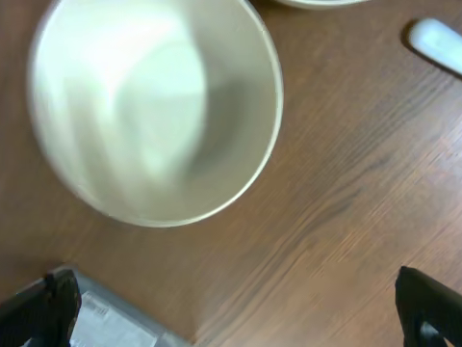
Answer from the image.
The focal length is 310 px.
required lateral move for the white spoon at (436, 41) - right
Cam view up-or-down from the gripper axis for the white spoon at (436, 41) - up
